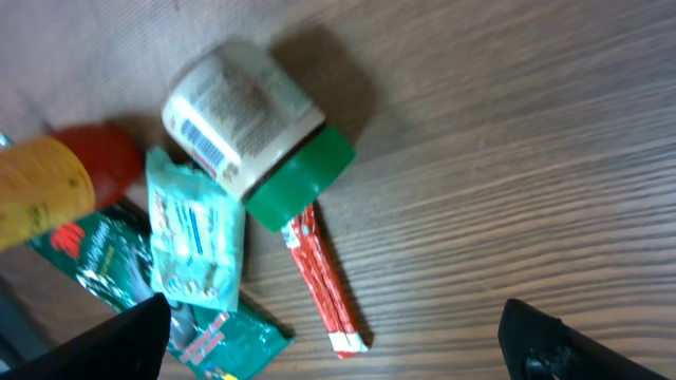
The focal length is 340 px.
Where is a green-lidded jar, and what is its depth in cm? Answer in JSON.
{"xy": [243, 119], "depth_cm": 15.6}
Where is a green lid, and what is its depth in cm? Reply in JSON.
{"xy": [313, 168], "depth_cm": 16.3}
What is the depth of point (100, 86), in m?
0.250
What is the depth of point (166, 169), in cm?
23.9
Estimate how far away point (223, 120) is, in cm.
15.5
